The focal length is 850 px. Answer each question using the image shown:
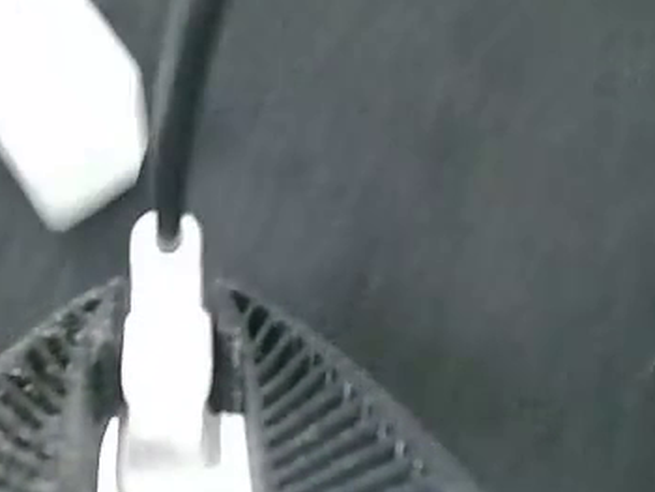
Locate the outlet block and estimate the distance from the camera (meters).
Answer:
[23, 86], 0.136 meters

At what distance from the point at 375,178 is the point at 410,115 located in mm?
16

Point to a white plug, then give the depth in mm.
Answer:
[165,347], 118 mm

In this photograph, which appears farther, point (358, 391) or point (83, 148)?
point (83, 148)

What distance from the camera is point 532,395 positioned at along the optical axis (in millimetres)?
170

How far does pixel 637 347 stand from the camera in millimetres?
177

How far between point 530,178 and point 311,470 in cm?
10.3

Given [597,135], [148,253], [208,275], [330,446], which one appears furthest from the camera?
[597,135]

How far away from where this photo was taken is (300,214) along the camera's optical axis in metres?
0.168

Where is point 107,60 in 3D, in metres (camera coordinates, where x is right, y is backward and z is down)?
(-0.038, -0.142, -0.032)

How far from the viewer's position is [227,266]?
16.2cm

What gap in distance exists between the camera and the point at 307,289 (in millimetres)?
165

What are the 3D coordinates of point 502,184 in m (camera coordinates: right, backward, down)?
(0.035, -0.179, -0.013)

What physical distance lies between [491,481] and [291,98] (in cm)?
8.3

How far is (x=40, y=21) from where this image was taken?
0.138m

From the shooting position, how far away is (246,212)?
0.165 metres

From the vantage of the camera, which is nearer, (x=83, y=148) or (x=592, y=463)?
(x=83, y=148)

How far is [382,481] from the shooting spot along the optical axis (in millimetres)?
94

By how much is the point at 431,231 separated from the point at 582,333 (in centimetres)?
3.5
